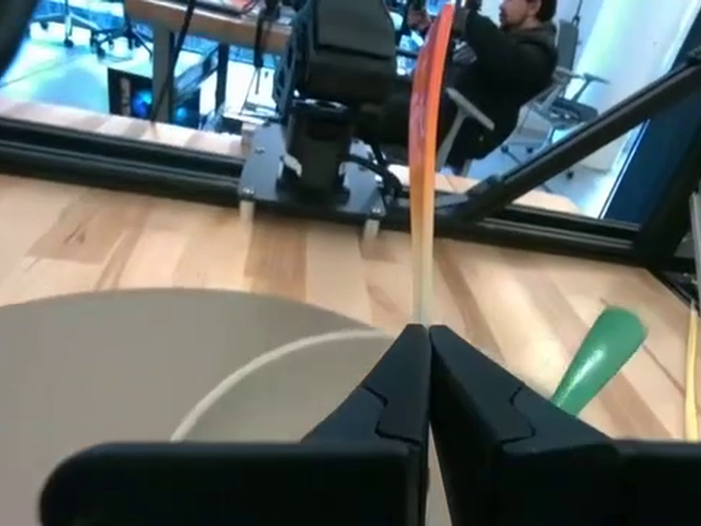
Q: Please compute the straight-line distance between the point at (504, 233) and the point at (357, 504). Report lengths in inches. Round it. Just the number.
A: 18
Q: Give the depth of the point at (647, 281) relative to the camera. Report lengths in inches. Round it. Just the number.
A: 18
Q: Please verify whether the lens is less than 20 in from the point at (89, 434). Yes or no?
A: yes
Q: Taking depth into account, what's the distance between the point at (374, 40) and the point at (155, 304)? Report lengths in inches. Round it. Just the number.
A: 10
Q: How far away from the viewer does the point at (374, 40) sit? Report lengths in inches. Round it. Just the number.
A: 14
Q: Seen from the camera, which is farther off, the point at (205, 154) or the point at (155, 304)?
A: point at (205, 154)
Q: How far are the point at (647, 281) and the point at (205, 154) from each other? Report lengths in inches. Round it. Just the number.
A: 18
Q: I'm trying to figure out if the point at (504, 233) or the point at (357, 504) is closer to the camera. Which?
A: point at (357, 504)
